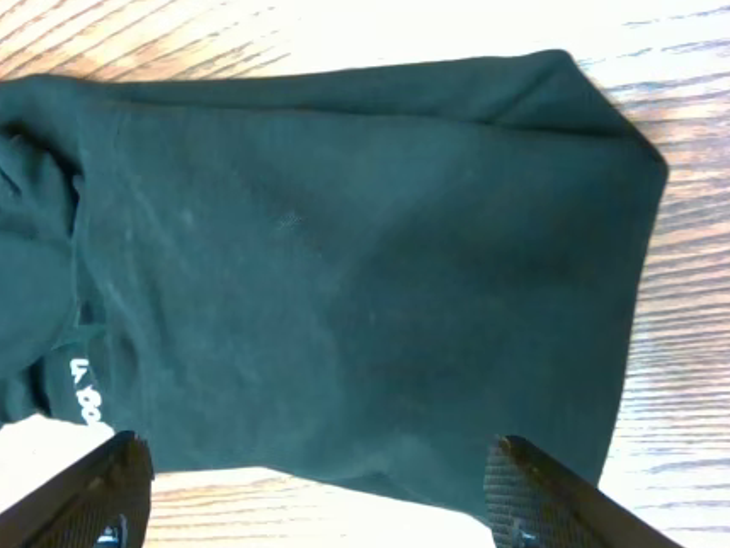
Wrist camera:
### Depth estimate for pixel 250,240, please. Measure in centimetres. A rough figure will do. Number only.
20

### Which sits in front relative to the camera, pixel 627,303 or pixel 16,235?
pixel 627,303

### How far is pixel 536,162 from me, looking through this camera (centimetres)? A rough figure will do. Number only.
18

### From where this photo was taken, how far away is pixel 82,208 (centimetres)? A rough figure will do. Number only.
21

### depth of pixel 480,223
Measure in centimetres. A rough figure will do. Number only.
18

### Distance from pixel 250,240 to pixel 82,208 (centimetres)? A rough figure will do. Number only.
7

